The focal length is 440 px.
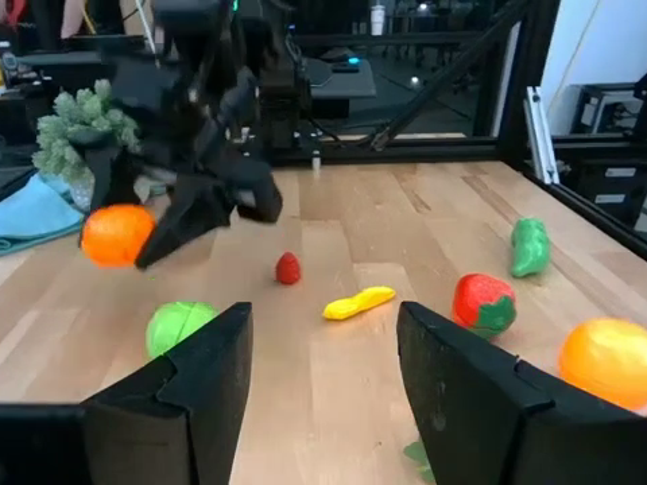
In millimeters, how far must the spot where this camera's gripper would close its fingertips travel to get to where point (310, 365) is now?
200

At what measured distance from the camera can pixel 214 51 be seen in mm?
342

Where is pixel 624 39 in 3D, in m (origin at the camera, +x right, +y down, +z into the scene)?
(1.717, -1.163, 2.636)

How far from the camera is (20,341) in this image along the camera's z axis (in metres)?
0.312

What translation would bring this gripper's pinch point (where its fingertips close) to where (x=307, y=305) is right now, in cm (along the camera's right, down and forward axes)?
(-1.5, 3.2, 25.0)

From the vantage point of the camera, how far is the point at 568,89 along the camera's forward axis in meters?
2.868

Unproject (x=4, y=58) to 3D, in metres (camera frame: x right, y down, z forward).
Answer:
(-1.384, -0.800, 1.776)

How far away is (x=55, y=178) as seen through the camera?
1.920ft

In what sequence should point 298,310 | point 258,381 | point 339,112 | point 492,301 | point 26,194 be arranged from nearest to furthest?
point 258,381, point 492,301, point 298,310, point 26,194, point 339,112

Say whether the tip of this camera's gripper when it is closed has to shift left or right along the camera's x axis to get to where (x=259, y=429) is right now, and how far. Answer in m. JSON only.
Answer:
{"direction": "left", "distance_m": 0.039}

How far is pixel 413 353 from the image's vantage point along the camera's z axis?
0.095 m

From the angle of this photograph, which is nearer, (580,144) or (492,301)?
(492,301)

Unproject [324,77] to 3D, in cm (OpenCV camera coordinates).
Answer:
(-0.1, -39.0, 103.5)

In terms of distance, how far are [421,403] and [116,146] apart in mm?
340

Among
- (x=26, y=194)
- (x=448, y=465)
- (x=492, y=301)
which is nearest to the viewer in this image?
(x=448, y=465)

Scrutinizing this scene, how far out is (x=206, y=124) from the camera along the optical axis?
1.112 ft

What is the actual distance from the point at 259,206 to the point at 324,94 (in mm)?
655

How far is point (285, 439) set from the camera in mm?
245

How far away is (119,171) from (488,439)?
34.7cm

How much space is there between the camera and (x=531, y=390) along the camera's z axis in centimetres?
6.6

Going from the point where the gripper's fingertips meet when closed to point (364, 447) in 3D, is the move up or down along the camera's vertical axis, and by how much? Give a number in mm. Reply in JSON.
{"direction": "down", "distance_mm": 94}

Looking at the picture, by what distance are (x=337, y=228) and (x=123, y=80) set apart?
0.264 metres

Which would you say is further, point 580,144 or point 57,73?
point 57,73

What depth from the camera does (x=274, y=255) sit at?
1.425 feet

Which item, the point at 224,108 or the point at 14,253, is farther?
the point at 14,253

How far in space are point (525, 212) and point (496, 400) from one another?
0.515 meters

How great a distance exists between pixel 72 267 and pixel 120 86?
0.653 feet
